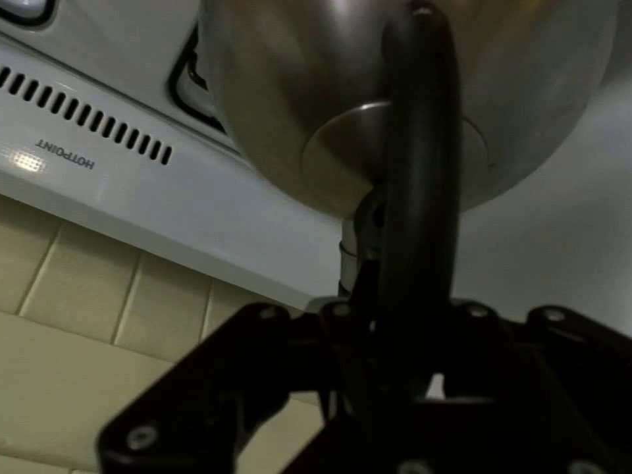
[request] At what distance from the camera does point (106, 254) appear? Measure in millimetres. Reply in plain English.
[reply] About 488 millimetres.
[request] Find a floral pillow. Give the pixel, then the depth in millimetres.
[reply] I can't find the floral pillow in this picture.
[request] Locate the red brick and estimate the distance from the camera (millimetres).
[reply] I can't find the red brick in this picture.
[request] Looking at this photo, is point (304, 268) farther from the camera than the backguard at pixel (116, 191)?
[reply] Yep
